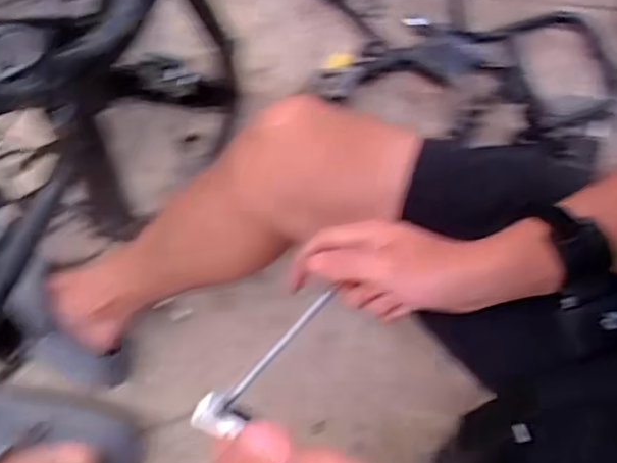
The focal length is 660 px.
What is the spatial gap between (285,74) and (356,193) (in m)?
0.52

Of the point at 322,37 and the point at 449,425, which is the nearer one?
the point at 449,425

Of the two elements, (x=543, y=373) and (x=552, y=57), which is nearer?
(x=543, y=373)

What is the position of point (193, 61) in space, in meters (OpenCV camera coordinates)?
(-0.168, -0.248, 0.939)

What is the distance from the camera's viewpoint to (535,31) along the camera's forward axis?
1.00 m

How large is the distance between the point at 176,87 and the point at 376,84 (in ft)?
0.94

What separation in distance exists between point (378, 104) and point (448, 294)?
553mm

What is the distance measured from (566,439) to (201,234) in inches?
12.94

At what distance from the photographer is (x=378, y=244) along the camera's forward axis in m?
0.46

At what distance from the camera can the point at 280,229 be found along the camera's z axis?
0.56 meters

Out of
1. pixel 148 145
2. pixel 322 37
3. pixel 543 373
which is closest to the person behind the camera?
pixel 543 373

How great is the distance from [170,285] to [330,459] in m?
0.33

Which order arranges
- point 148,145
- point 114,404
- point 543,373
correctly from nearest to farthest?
1. point 543,373
2. point 114,404
3. point 148,145

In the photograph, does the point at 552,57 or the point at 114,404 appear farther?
the point at 552,57

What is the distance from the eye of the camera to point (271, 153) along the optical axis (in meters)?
0.53

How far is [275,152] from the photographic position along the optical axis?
0.53m

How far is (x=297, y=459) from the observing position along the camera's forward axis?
39.2 cm

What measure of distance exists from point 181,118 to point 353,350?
40.8cm

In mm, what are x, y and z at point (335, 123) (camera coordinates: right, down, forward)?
(21, -86, 527)

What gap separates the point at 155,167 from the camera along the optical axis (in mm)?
906

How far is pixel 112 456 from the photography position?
759 millimetres

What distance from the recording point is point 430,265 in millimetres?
451

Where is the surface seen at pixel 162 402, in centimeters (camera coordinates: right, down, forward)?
(-17.9, 20.9, 80.5)
